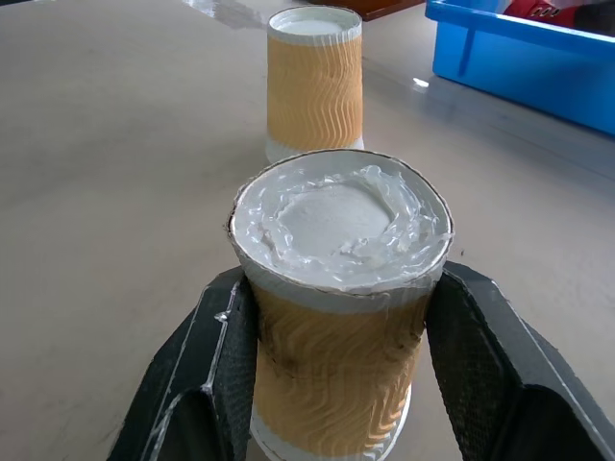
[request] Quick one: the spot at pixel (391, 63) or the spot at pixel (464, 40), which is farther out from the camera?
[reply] the spot at pixel (391, 63)
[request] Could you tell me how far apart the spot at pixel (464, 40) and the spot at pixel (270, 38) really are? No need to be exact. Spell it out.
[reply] twenty centimetres
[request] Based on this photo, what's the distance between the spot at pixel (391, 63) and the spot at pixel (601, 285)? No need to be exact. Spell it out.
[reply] twenty-eight centimetres
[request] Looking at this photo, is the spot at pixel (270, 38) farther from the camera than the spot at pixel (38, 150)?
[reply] no
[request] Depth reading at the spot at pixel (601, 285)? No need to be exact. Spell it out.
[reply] nineteen centimetres
